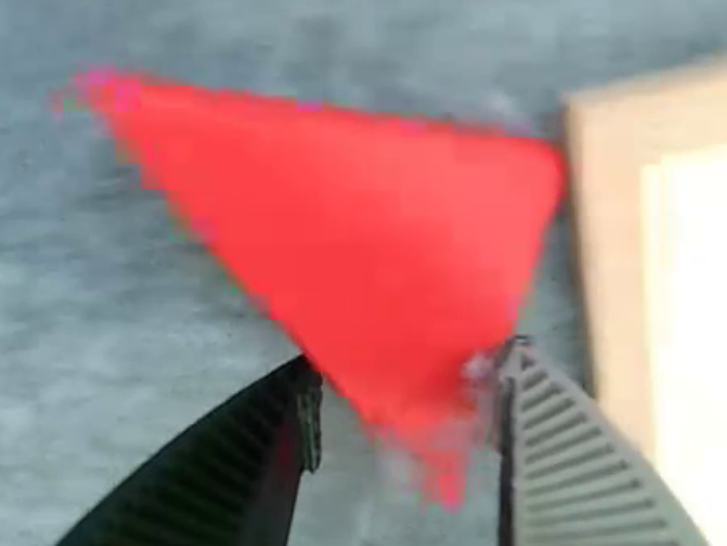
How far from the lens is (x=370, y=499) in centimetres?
14.8

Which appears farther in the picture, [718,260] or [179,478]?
[718,260]

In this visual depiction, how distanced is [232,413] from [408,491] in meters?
0.051

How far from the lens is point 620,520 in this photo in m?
0.087

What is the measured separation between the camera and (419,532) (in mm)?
153

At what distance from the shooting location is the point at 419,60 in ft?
0.357

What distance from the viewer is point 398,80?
110 mm

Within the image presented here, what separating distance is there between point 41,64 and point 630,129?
0.087m

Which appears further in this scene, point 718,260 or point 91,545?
point 718,260

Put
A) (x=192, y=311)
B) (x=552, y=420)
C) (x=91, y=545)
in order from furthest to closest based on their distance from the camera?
1. (x=192, y=311)
2. (x=552, y=420)
3. (x=91, y=545)

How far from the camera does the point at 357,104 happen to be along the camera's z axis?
0.366 ft

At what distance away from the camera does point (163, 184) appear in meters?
0.116

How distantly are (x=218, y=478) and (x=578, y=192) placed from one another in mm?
69

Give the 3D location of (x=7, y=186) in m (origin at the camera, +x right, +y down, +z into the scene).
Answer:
(-0.058, -0.014, 0.118)

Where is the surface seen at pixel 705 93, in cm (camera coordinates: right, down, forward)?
(4.7, -2.5, 10.3)

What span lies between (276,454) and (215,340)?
3.1cm

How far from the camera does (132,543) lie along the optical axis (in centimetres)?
8.6

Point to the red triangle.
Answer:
[364,254]
